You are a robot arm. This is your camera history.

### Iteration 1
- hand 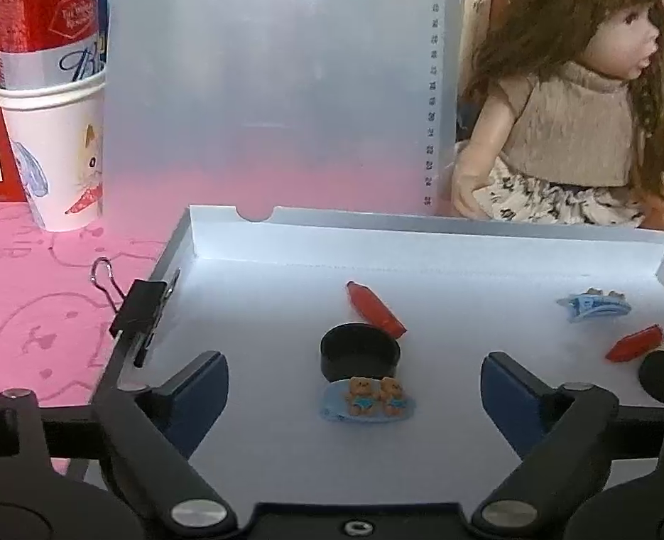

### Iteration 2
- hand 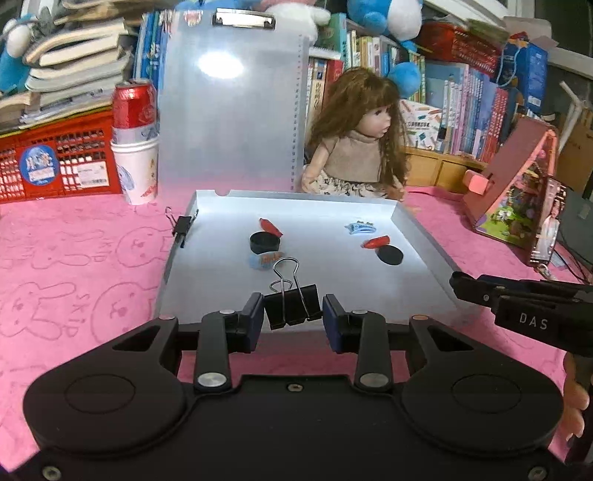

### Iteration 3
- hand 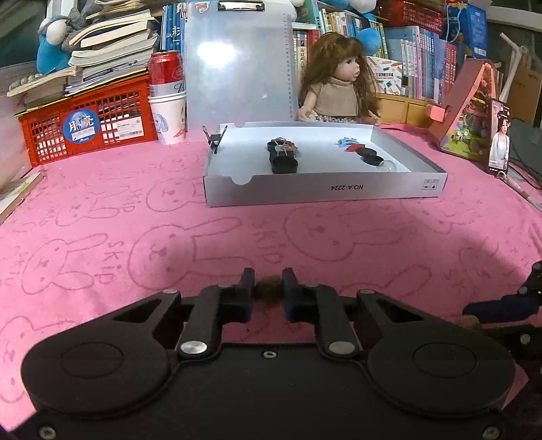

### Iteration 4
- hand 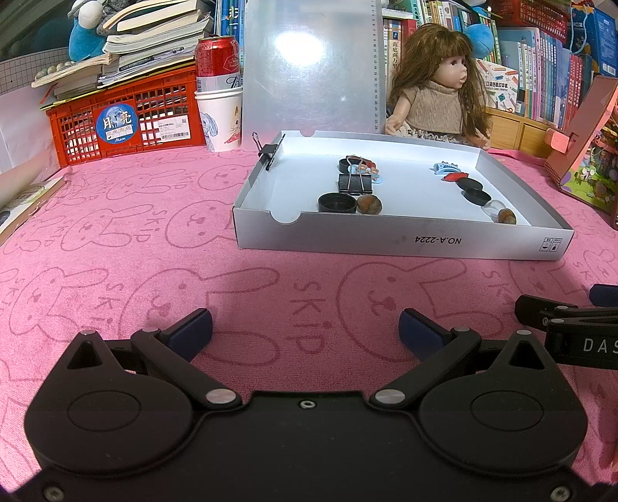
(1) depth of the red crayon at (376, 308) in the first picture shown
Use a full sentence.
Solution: As far as I can tell, the red crayon at (376, 308) in the first picture shown is 0.252 meters from the camera.
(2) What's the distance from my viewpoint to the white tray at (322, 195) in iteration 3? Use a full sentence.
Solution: The depth of the white tray at (322, 195) in iteration 3 is 0.261 meters.
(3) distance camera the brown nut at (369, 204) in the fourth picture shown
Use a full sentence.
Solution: Along the camera's viewing axis, the brown nut at (369, 204) in the fourth picture shown is 0.243 meters out.
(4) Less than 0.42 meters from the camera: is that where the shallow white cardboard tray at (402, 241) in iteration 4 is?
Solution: yes
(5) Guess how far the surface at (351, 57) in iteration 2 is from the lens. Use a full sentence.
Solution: The range from the camera to the surface at (351, 57) in iteration 2 is 0.451 meters.
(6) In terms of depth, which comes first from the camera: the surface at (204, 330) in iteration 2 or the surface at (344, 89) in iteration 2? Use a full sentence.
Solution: Between the surface at (344, 89) in iteration 2 and the surface at (204, 330) in iteration 2, the nearer to the camera turns out to be the surface at (204, 330) in iteration 2.
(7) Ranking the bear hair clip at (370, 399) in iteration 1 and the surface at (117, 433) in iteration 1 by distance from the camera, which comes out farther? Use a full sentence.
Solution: Checking the bear hair clip at (370, 399) in iteration 1 against the surface at (117, 433) in iteration 1, the farther from the camera turns out to be the bear hair clip at (370, 399) in iteration 1.
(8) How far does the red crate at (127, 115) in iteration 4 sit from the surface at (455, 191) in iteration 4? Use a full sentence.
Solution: The distance of the surface at (455, 191) in iteration 4 from the red crate at (127, 115) in iteration 4 is about 0.545 meters.
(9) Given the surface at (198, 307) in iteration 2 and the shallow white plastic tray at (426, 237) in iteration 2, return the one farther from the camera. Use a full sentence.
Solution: Of the surface at (198, 307) in iteration 2 and the shallow white plastic tray at (426, 237) in iteration 2, the camera is farther from the shallow white plastic tray at (426, 237) in iteration 2.
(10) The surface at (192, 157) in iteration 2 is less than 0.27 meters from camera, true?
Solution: no
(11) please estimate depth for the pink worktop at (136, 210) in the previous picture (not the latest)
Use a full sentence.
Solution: The pink worktop at (136, 210) in the previous picture (not the latest) has a depth from the camera of 0.251 meters.
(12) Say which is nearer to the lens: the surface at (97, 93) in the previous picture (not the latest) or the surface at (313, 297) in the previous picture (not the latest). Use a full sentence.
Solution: Looking at the surface at (97, 93) in the previous picture (not the latest) and the surface at (313, 297) in the previous picture (not the latest), what sits nearer the lens is the surface at (313, 297) in the previous picture (not the latest).
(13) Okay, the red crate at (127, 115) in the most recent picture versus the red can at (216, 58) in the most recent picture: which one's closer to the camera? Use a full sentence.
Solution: Comparing how far the red crate at (127, 115) in the most recent picture and the red can at (216, 58) in the most recent picture are from the camera, the nearer is the red can.
